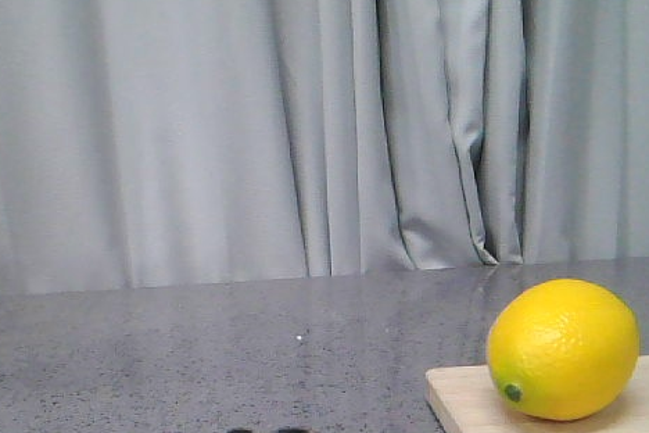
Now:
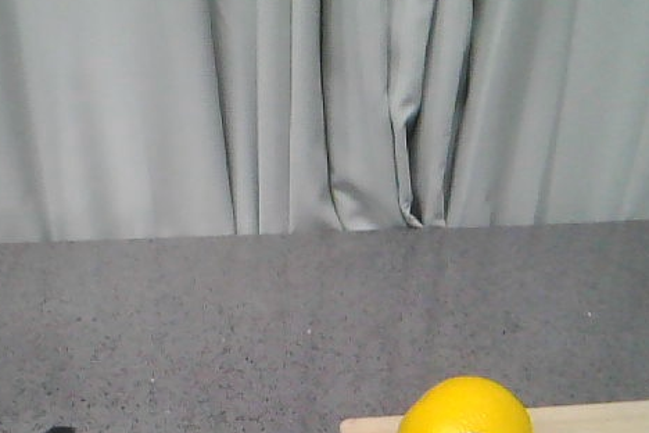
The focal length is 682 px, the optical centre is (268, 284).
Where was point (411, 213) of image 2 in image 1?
[485, 248]
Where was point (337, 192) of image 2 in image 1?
[407, 232]
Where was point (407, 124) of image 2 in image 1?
[471, 152]
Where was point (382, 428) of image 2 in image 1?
[472, 373]
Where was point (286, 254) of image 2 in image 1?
[359, 285]
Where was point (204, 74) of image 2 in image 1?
[275, 120]
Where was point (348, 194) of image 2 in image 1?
[419, 234]
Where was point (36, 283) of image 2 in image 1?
[117, 312]
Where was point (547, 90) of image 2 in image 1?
[610, 124]
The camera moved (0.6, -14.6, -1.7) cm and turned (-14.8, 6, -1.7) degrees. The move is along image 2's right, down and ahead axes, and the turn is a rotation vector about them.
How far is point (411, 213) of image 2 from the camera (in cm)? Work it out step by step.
In image 1: (485, 248)
Lens distortion: small
With the camera's turn undone = (485, 248) rotated by (14.8, -6, 1.7) degrees = (420, 74)
Shift in y = 74 − 213 = -139 px
Pixels from centre = 74 − 284 = -210 px
Depth = (focal length × move down − pixels from centre × move ahead) / shift = (682 × (-14.6) − (-210) × (-1.7)) / (-139) = (-9957.2 − 357) / (-139) = -10314.2 / (-139) = 74.2 cm
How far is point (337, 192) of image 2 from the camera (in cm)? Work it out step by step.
In image 1: (407, 232)
Lens distortion: small
With the camera's turn undone = (407, 232) rotated by (14.8, -6, 1.7) degrees = (343, 53)
Shift in y = 53 − 192 = -139 px
Pixels from centre = 53 − 284 = -231 px
Depth = (focal length × move down − pixels from centre × move ahead) / shift = (682 × (-14.6) − (-231) × (-1.7)) / (-139) = (-9957.2 − 392.7) / (-139) = -10349.9 / (-139) = 74.5 cm
